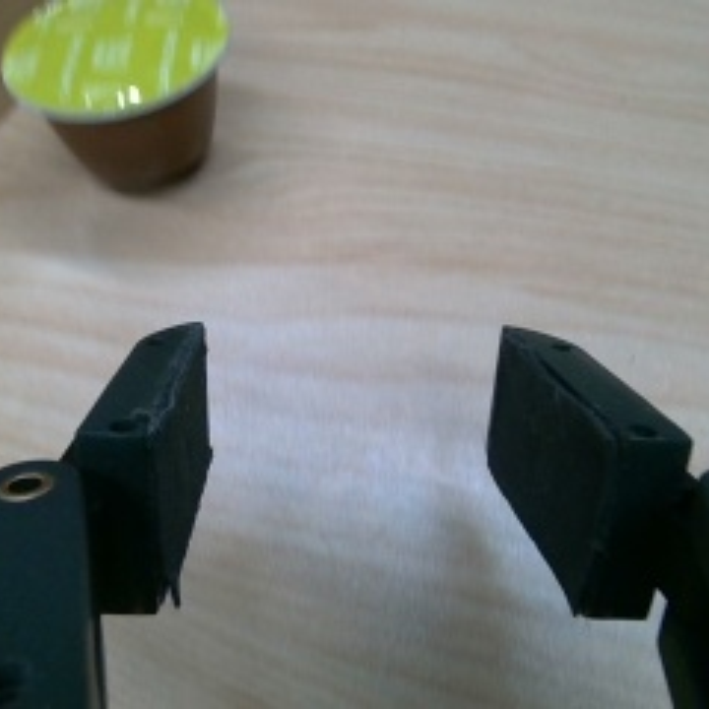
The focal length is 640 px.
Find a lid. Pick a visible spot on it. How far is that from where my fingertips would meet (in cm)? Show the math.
Where the fingertips would meet: at (348, 391), depth ≈ 11.2 cm
Lid: at (104, 57), depth ≈ 14.6 cm
Ahead = object depth − fingertip depth = 14.6 − 11.2 = 3.4 cm
Right of the fingertips ≈ -5.3 cm
Down from the fingertips ≈ -7.4 cm
Total distance = √(ahead² + right² + down²) = √(3.4² + (-5.3)² + (-7.4)²) = 9.7 cm
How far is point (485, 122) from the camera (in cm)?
17.8
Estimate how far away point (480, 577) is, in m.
0.113
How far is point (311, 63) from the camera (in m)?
0.199
